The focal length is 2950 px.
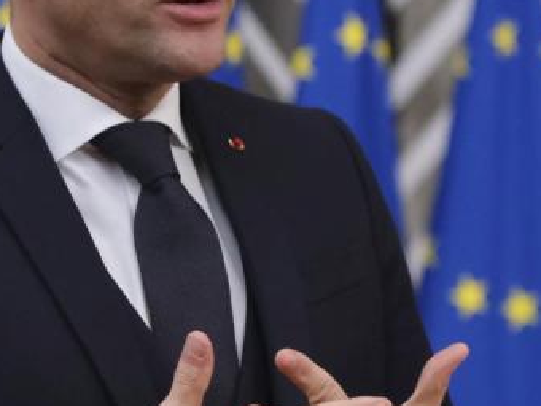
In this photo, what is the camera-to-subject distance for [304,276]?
2.35 metres

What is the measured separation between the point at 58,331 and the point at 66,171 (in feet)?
0.77

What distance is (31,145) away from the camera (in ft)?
7.38

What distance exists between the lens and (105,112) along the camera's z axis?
90.9 inches

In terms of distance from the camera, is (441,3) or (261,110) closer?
(261,110)

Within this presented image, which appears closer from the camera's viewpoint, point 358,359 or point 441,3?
point 358,359

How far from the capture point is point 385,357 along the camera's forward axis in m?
2.51

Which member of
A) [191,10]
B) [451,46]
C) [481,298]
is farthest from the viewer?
[451,46]

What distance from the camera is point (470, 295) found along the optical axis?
6.34 meters

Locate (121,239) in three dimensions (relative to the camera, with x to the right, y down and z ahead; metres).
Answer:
(-0.11, 0.03, 2.27)

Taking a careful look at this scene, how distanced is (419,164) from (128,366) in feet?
18.1

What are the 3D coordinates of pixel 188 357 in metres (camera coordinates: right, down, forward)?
(-0.05, 0.10, 1.98)

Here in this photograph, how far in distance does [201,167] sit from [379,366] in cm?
22

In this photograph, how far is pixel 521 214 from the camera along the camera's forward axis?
6.39 metres

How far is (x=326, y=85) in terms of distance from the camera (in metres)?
6.29

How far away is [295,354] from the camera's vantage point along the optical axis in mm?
2075

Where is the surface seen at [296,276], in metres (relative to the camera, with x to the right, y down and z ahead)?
(0.02, 0.06, 2.32)

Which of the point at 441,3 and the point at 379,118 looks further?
the point at 441,3

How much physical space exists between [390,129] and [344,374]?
401cm

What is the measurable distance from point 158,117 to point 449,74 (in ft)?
17.3

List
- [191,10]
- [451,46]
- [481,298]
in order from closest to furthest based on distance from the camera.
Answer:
1. [191,10]
2. [481,298]
3. [451,46]

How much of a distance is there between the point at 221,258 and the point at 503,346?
4.12 meters

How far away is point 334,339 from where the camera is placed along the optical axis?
7.71 feet
